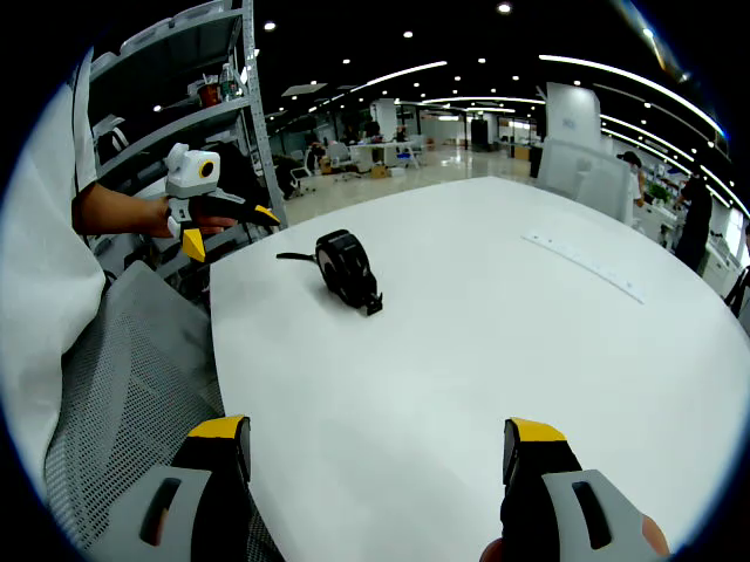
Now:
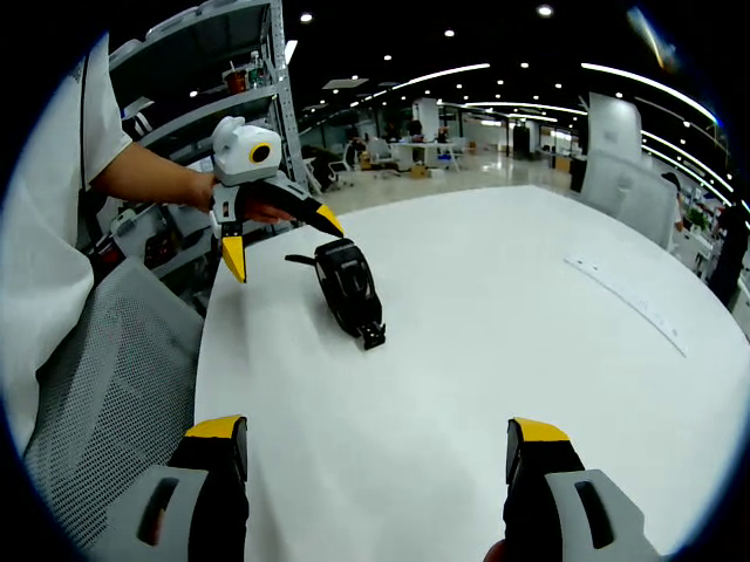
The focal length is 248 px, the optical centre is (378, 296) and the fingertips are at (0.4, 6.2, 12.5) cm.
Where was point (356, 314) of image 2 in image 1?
[358, 287]
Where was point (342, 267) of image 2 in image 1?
[345, 250]
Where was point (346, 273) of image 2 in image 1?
[348, 254]
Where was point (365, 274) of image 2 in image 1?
[362, 255]
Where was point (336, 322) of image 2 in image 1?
[339, 298]
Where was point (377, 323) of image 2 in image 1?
[374, 294]
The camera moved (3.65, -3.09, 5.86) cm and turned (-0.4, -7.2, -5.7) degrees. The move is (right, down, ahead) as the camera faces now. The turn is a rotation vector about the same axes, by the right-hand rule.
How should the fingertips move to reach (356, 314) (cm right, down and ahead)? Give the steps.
In image 1: (358, 287)
Lens distortion: small
Corrected for the turn = (358, 287) rotated by (0.4, 7.2, 5.7) degrees = (390, 285)
Shift in x = 390 - 356 = 34 px
Pixels from centre = 390 - 378 = 12 px
Depth = (focal length * move right - pixels from centre * move ahead) / shift = (248 * 3.65 - 12 * 5.86) / 34 = (905.2 - 70.32) / 34 = 834.88 / 34 = 24.6 cm
Right of the camera = (x - centre x) * depth / focal length = (356 - 378) * 24.6 / 248 = -2.2 cm
Down from the camera = (y - centre y) * depth / focal length = (314 - 296) * 24.6 / 248 = 1.8 cm
From the fingertips = (right, down, depth) - fingertips = (-2.2, 1.8, 24.6) - (0.4, 6.2, 12.5) = (-2.6, -4.4, 12.1) cm
Would the fingertips close on that exact spot? no
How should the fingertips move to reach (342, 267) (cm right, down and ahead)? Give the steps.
In image 1: (345, 250)
Lens distortion: small
Corrected for the turn = (345, 250) rotated by (0.4, 7.2, 5.7) degrees = (381, 247)
Shift in x = 381 - 342 = 39 px
Pixels from centre = 381 - 378 = 3 px
Depth = (focal length * move right - pixels from centre * move ahead) / shift = (248 * 3.65 - 3 * 5.86) / 39 = (905.2 - 17.58) / 39 = 887.62 / 39 = 22.8 cm
Right of the camera = (x - centre x) * depth / focal length = (342 - 378) * 22.8 / 248 = -3.3 cm
Down from the camera = (y - centre y) * depth / focal length = (267 - 296) * 22.8 / 248 = -2.7 cm
From the fingertips = (right, down, depth) - fingertips = (-3.3, -2.7, 22.8) - (0.4, 6.2, 12.5) = (-3.7, -8.9, 10.3) cm
Would the fingertips close on that exact spot? no
